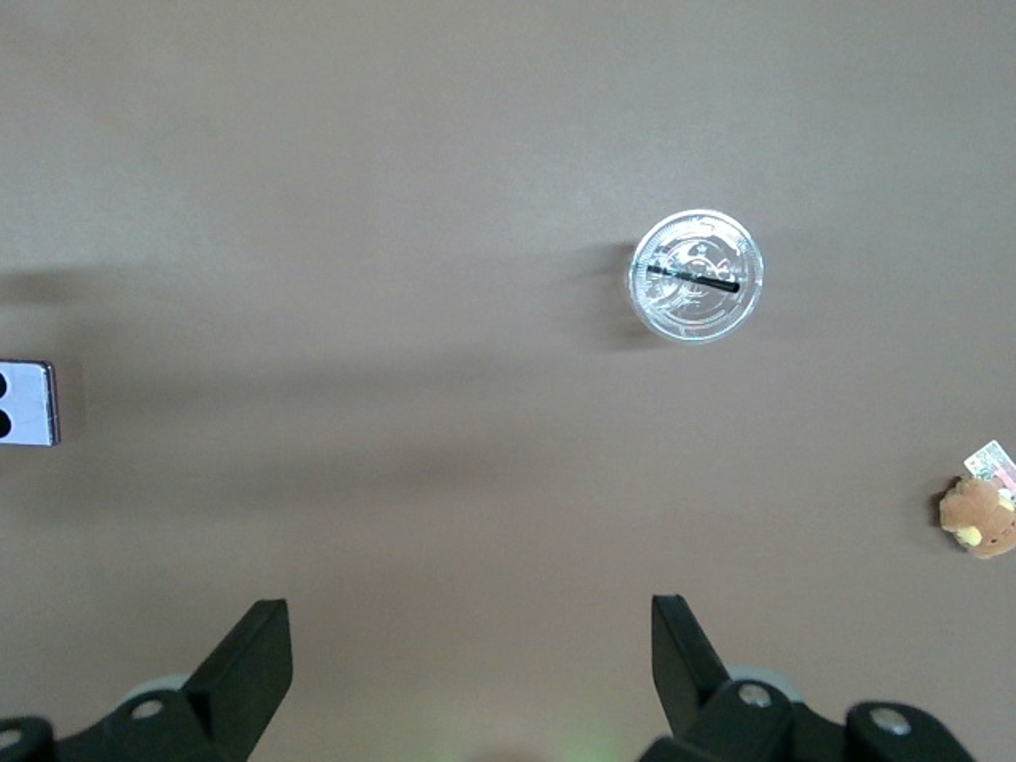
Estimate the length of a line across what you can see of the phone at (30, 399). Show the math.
Real size ≈ 8.8 cm
Edges: (30, 361), (30, 445)
Size in the image = 445 - 361 = 84 px
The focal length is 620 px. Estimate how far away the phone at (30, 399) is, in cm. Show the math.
Depth = focal length · real size / size in the image = 620 · 8.8 / 84 = 65.0 cm
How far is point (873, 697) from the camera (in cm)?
66.1
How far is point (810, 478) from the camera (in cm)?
61.8
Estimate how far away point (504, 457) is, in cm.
62.5
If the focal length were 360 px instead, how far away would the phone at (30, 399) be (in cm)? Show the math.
Depth = focal length · real size / size in the image = 360 · 8.8 / 84 = 37.7 cm
